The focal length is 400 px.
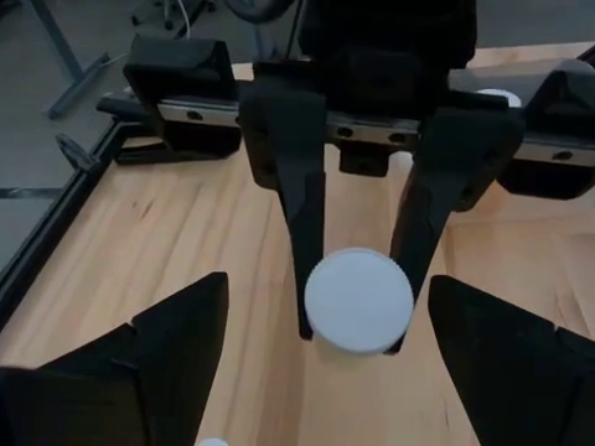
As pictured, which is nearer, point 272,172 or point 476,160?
point 476,160

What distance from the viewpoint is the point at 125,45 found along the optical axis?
2871mm

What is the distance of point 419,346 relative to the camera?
295 mm

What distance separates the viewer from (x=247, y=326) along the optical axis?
32.5 centimetres

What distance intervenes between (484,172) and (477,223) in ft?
0.82

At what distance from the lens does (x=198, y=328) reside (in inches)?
3.23

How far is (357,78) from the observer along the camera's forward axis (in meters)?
0.14

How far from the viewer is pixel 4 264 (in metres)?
1.57

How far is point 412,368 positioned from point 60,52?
2803mm

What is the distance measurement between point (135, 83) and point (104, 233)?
1.038ft

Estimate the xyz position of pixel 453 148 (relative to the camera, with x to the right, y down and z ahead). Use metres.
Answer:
(0.049, -0.024, 0.126)

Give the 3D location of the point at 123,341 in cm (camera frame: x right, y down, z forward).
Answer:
(-3.0, 2.0, 6.8)

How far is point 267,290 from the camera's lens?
34.6 centimetres

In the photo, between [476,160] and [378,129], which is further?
[378,129]

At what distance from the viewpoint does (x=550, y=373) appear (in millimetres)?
63

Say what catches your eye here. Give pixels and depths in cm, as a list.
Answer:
- cap (358, 301): 9.0 cm

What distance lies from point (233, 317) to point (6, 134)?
255.9 centimetres

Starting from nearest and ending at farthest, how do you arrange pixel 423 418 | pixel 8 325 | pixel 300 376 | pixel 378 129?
pixel 378 129
pixel 423 418
pixel 300 376
pixel 8 325
